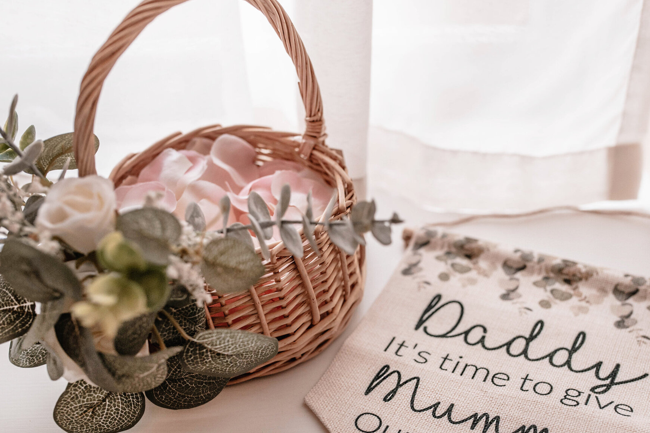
Question: I'm about to grab the artificial eucalyptus leaf @ x=226, y=352. How wide is it? Give it in cm. Use a full sentence.
Answer: The artificial eucalyptus leaf @ x=226, y=352 has a width of 3.4 cm.

Question: In terms of depth, which comes first from the camera: the artificial eucalyptus leaf @ x=226, y=352 or the pink rose petal @ x=141, y=194? Use a full sentence.
Answer: Comparing the artificial eucalyptus leaf @ x=226, y=352 and the pink rose petal @ x=141, y=194, the smaller distance from the camera belongs to the artificial eucalyptus leaf.

Question: how long is the thing, the pink rose petal @ x=141, y=194
Give it in cm. Use a full sentence.
Answer: The true length of the pink rose petal @ x=141, y=194, not its pixel size, is 5.3 cm.

Question: How far does the artificial eucalyptus leaf @ x=226, y=352 sit from the pink rose petal @ x=141, y=194? Give it in cm. Use a full sentence.
Answer: The segment joining the pink rose petal @ x=141, y=194 and the artificial eucalyptus leaf @ x=226, y=352 has a length of 19.9 cm.

